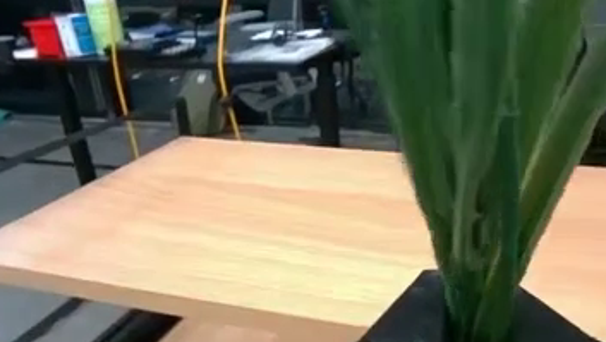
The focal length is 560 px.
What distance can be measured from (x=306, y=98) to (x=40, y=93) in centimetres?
202.2

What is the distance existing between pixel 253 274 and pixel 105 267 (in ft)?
0.244

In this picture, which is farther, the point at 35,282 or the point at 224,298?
the point at 35,282

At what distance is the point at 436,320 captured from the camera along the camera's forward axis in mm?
78

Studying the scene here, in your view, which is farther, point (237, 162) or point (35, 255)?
point (237, 162)

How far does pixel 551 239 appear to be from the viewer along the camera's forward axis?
25.8 cm

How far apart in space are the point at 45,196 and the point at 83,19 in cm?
114.7

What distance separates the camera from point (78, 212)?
1.141 feet

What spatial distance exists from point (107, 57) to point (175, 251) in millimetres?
2052

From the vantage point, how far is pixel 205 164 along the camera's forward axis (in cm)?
40.3

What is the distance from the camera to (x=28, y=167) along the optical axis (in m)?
3.452

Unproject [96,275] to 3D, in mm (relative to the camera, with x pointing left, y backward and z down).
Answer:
(95, -277, 50)

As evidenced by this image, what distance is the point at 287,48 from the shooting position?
6.686ft

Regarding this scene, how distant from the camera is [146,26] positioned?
259.9 centimetres

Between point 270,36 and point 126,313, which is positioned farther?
point 270,36

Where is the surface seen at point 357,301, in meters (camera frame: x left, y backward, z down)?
(-0.024, -0.232, 0.055)

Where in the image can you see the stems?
(483, 145)

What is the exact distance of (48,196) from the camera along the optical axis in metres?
3.012
